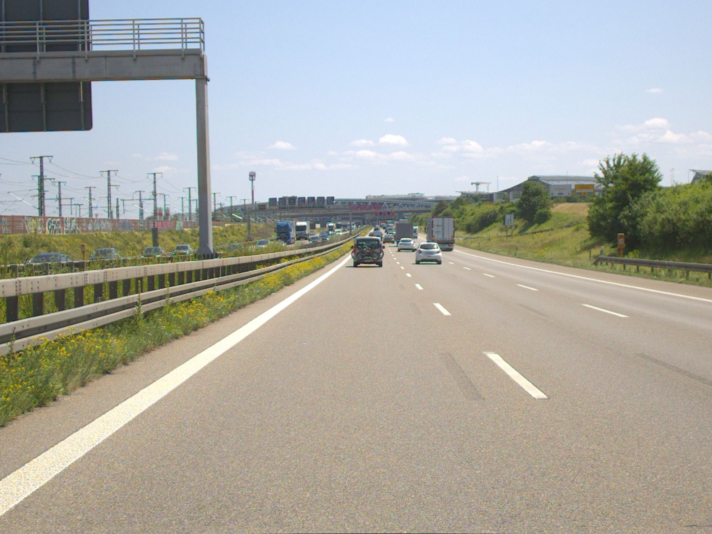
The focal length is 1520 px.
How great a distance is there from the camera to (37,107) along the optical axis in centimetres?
4906

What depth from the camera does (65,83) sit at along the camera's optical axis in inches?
1925

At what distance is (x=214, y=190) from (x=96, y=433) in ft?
116

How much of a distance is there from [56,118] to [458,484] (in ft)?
134

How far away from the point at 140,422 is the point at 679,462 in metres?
4.74

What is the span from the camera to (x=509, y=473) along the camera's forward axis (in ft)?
34.0

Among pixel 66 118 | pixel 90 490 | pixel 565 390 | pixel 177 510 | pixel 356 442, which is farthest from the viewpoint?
pixel 66 118

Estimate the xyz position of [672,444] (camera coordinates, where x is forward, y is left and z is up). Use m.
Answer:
(11.93, -2.48, -1.38)

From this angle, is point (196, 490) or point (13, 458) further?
point (13, 458)

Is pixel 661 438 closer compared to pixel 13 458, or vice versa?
pixel 13 458

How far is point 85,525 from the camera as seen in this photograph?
8.37m

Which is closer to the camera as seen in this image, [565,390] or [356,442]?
[356,442]

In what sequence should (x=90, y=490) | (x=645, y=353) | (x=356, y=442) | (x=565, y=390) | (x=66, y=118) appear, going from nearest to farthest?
(x=90, y=490), (x=356, y=442), (x=565, y=390), (x=645, y=353), (x=66, y=118)

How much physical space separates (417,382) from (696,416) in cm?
411

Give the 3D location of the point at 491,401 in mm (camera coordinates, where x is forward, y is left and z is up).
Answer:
(15139, -1349, -1329)

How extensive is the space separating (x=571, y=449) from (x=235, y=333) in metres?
15.0

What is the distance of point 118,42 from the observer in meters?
48.6

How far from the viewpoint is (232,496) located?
30.6 feet

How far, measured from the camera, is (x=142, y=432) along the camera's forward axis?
1239 cm

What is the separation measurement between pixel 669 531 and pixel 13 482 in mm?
4180

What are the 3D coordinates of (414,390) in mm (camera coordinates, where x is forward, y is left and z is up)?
(16174, -625, -1295)

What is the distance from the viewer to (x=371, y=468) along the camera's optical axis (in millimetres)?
10610

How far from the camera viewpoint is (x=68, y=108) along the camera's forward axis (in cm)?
4901
